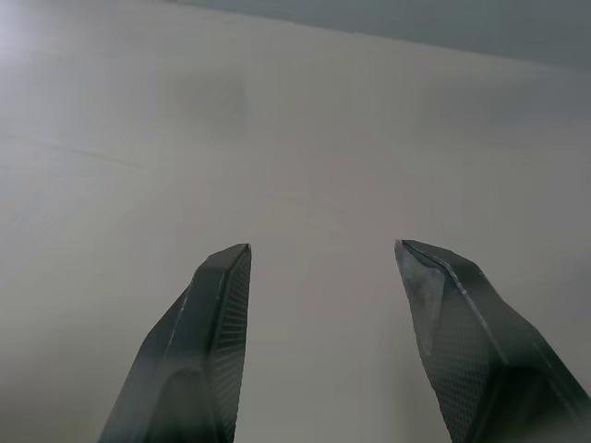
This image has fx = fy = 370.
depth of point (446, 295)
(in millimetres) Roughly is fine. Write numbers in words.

seventy-one millimetres

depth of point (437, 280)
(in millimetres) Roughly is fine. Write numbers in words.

seventy-five millimetres

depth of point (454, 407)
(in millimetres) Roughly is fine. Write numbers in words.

sixty-eight millimetres

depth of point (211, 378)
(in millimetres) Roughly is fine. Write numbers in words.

sixty-one millimetres

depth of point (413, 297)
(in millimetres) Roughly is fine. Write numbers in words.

eighty-seven millimetres

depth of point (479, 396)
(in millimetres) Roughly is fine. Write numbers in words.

sixty-one millimetres

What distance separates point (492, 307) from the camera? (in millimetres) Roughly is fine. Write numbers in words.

sixty-four millimetres

